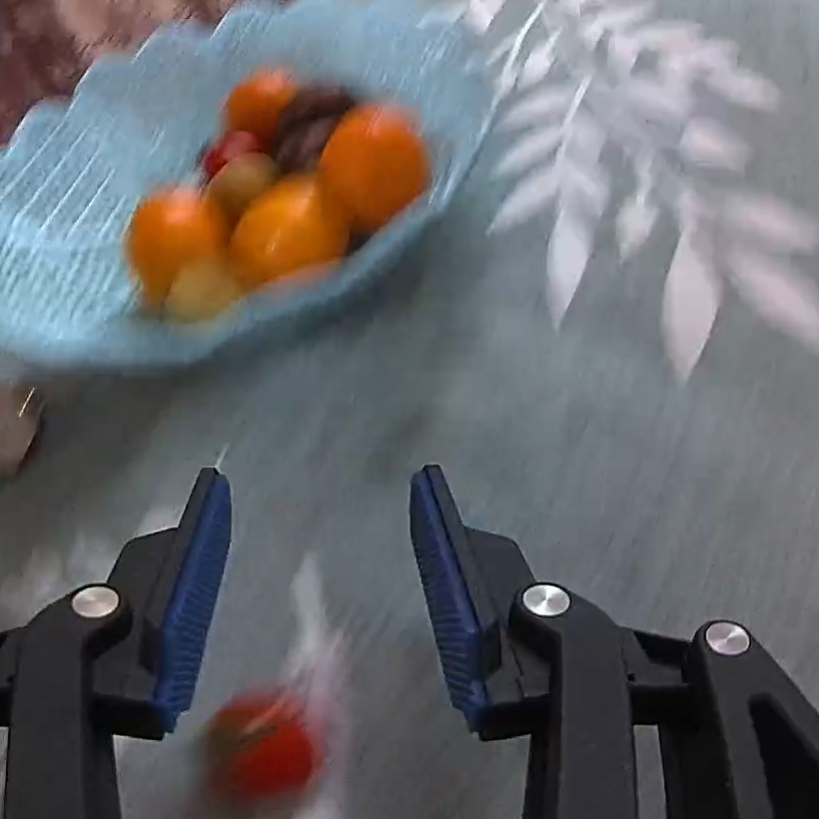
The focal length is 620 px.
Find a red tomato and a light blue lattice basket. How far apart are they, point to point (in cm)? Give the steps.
Red tomato: pixel (238, 143), depth ≈ 24.6 cm
Light blue lattice basket: pixel (33, 251), depth ≈ 24.3 cm
Gap across the image ≈ 9.9 cm
Depth gap = 24.6 − 24.3 = 0.3 cm
Distance = √(gap across the image² + depth gap²) = √(9.9² + 0.3²) = 9.9 cm
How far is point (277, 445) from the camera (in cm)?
18.5
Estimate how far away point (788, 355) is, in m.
0.140
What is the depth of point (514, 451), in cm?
15.6
